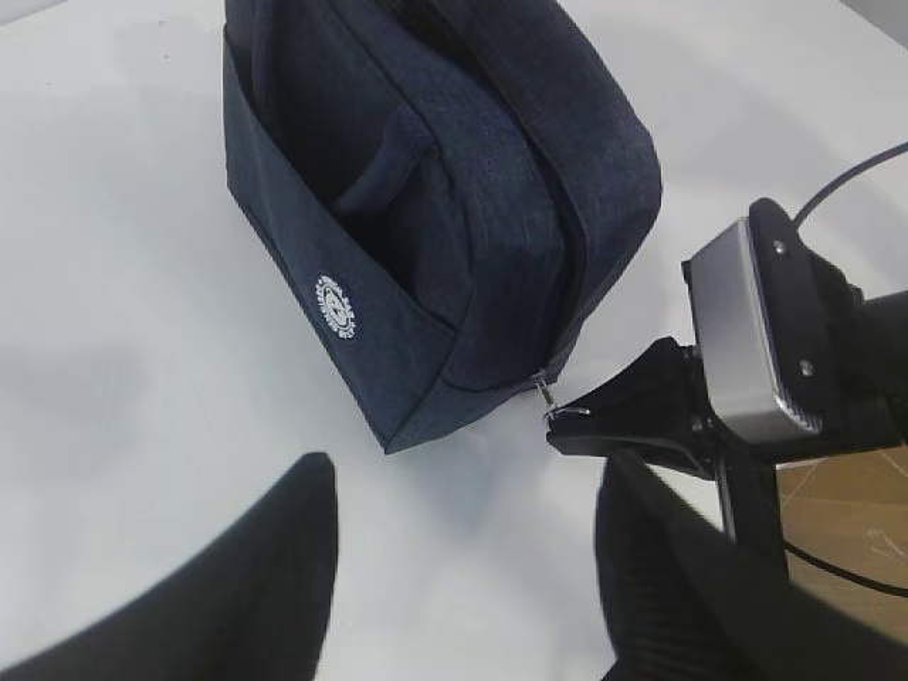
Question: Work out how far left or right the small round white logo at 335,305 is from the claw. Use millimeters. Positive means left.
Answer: +60

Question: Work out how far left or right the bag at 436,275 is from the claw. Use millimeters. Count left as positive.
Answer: +10

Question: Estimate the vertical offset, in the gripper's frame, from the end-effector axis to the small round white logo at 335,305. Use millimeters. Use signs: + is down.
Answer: +40

